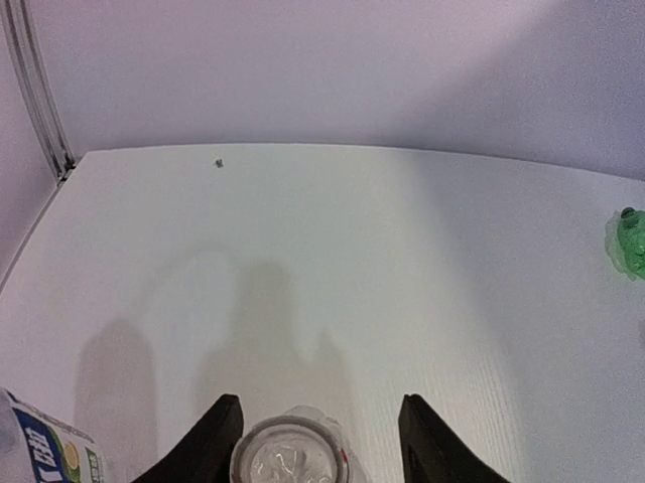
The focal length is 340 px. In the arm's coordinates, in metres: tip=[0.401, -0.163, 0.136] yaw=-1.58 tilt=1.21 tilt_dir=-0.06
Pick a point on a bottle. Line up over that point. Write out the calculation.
Bottle: at (56, 453)
Spot straight below the gripper: (294, 463)
Gap right in the picture ≈ -0.097 m
Gap up in the picture ≈ -0.027 m (measured in the arm's xy plane; from this camera angle, the point appears above the landing spot)
Picture right, in the arm's axes = (cos(yaw), sin(yaw)) = (cos(-1.58), sin(-1.58)) = (-0.009, -1.000)
Picture up, in the arm's axes = (-sin(yaw), cos(yaw)) = (1.000, -0.009)
Move = gap right × picture right + gap up × picture up = -0.097 × (-0.009, -1.000) + (-0.027) × (1.000, -0.009) = (-0.026, 0.097) m
Target = tip + move = (0.401, -0.163) + (-0.026, 0.097) = (0.375, -0.066) m
Distance to move = √((-0.026)² + 0.097²) = 0.100 m
Lined up to begin with (within 0.02 m)? 0.100 ≥ 0.02, so no
